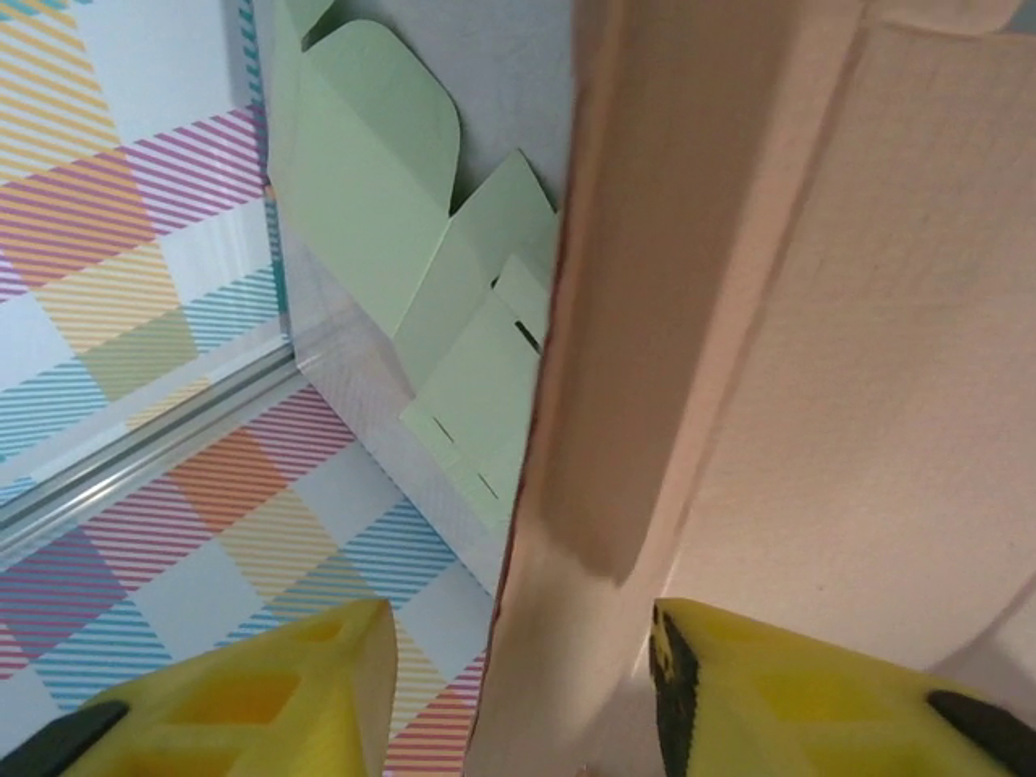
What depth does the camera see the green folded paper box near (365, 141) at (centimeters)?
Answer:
About 29.6 cm
